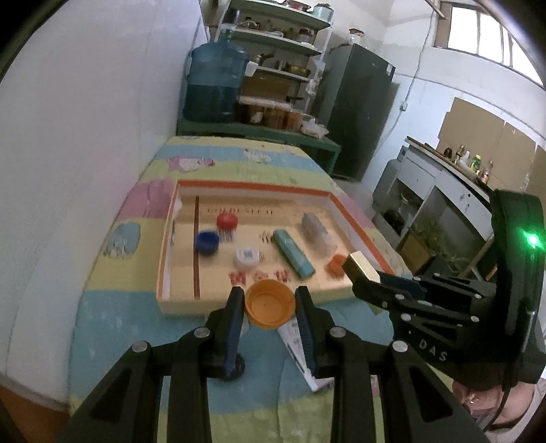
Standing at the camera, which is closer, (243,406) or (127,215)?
(243,406)

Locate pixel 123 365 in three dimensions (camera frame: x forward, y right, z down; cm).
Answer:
(5.0, -5.2, 4.6)

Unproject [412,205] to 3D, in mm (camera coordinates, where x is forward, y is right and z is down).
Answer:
(1281, 1047, -237)

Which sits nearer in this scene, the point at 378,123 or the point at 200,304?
the point at 200,304

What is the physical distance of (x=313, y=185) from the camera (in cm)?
50.6

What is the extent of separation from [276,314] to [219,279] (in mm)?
129

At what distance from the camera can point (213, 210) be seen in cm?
32.6

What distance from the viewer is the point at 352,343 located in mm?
68

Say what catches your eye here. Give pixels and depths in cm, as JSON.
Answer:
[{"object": "white box", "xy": [293, 344], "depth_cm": 18.2}, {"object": "orange cap", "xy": [270, 302], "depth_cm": 12.0}]

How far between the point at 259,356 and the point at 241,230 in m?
0.175

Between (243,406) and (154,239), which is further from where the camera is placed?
(154,239)

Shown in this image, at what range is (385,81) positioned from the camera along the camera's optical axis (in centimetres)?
145.2

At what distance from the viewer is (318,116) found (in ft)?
6.079

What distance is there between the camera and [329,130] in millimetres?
1786

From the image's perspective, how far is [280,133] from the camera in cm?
88.7

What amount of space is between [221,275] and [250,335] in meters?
0.078

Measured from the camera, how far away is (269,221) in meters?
0.333

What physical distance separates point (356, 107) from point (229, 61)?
1549mm
